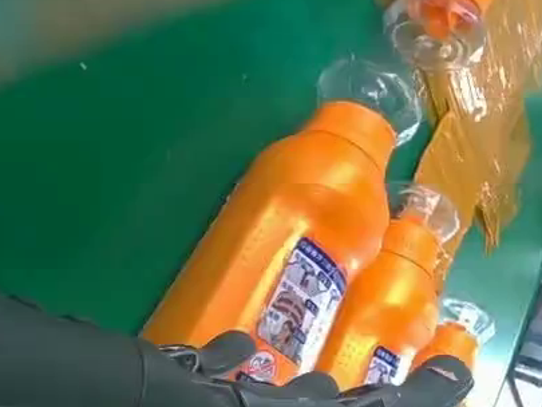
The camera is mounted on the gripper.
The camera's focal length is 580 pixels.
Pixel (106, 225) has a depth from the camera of 25.9 centimeters.
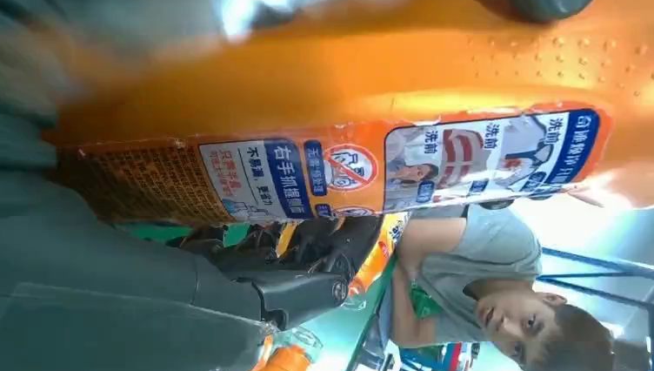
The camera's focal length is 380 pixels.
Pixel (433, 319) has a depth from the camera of 100.2 centimeters.
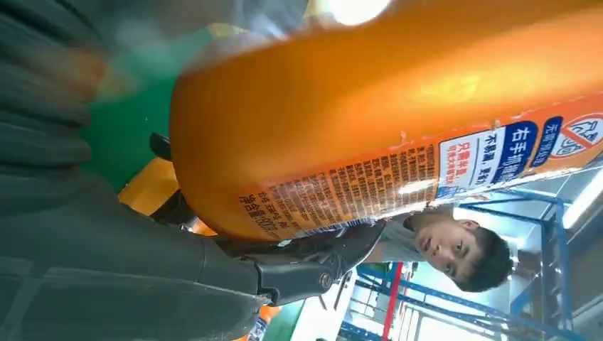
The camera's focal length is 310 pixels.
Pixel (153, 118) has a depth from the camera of 29.4 centimeters.
